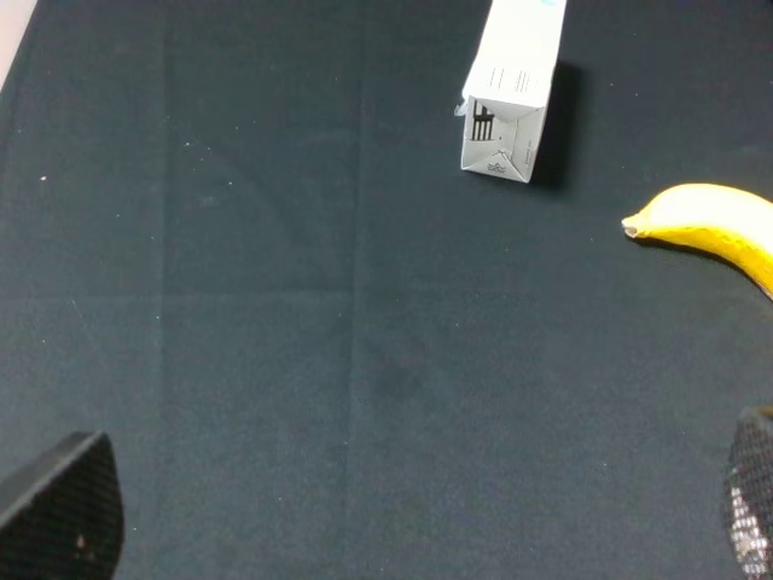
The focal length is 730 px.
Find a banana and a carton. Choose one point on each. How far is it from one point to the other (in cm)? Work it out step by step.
Banana: at (713, 230), depth ≈ 39.4 cm
Carton: at (507, 97), depth ≈ 38.6 cm
Offset in the image plane ≈ 13.0 cm
Depth offset = 39.4 − 38.6 = 0.8 cm
Straight-line distance = √(offset in the image plane² + depth offset²) = √(13.0² + 0.8²) = 13.0 cm
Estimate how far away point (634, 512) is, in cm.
34.1
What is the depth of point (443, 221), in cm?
42.3
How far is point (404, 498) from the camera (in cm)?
34.4
